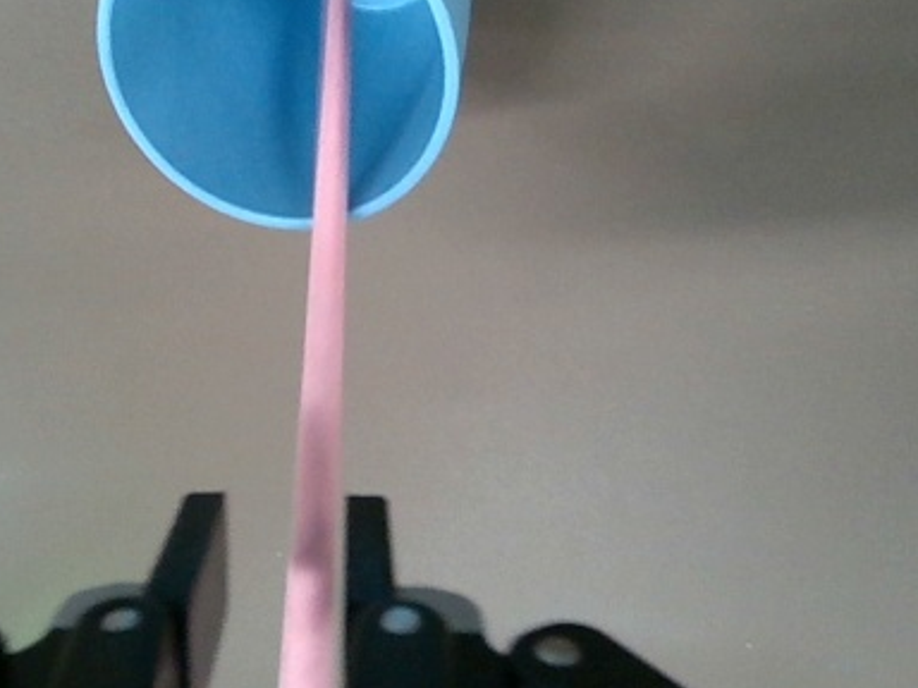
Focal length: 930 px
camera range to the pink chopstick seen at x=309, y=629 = 14 cm
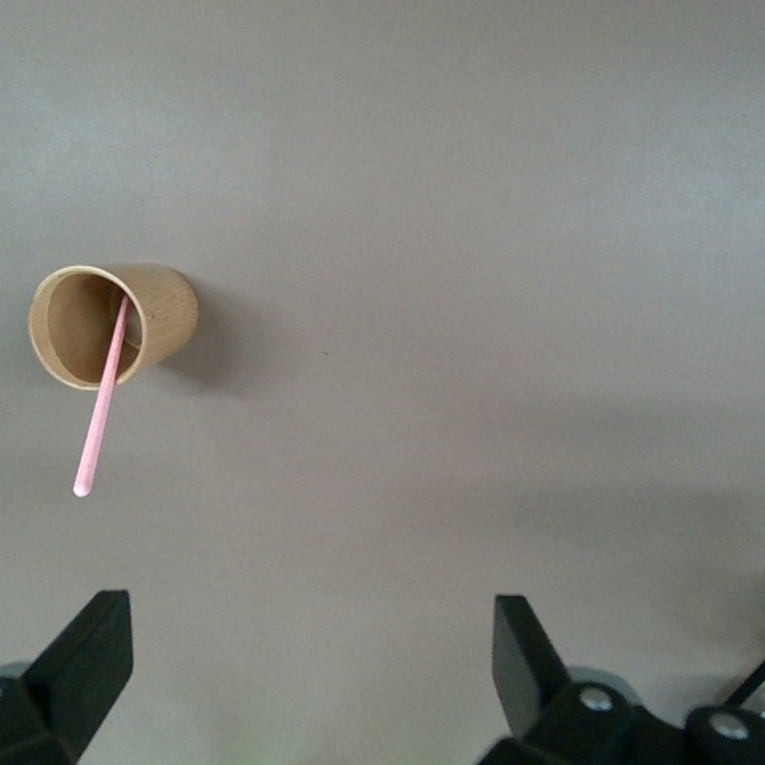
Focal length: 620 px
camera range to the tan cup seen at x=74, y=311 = 45 cm
